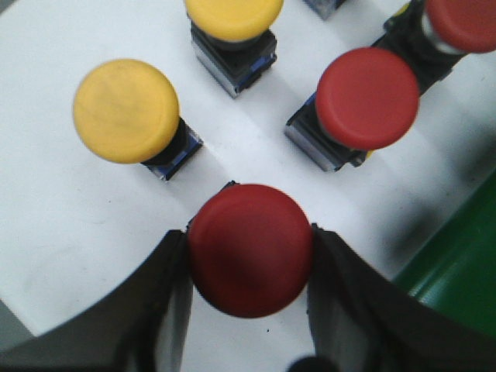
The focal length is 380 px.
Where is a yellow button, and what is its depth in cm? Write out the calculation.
Pixel: (126, 104)
Edges: (74, 111), (178, 111)
Size in pixels = 178 − 74 = 104 px
True size ≈ 3.7 cm
Depth = focal length × true size / size in pixels = 380 × 3.7 / 104 = 13.5 cm
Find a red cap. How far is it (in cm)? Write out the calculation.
Pixel: (367, 89)
Edges: (360, 149), (374, 48)
Size in pixels = √((374 − 360)² + (149 − 48)²) = 102 px
True size ≈ 3.8 cm
Depth = focal length × true size / size in pixels = 380 × 3.8 / 102 = 14.2 cm
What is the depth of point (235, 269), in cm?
11.3
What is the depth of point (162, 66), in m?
0.22
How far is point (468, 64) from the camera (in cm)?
22.4
